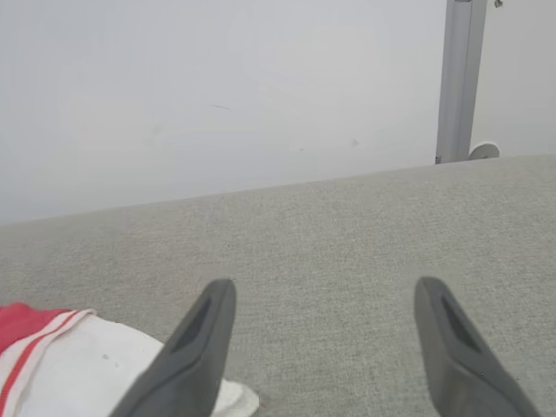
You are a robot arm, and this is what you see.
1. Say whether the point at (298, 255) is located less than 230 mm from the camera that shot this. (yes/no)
No.
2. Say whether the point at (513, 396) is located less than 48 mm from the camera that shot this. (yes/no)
No.
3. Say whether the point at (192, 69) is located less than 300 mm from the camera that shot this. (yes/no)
No.
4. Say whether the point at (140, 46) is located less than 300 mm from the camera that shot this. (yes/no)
No.
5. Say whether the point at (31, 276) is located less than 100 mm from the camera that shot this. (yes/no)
No.
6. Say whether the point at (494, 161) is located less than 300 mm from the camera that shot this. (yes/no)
No.
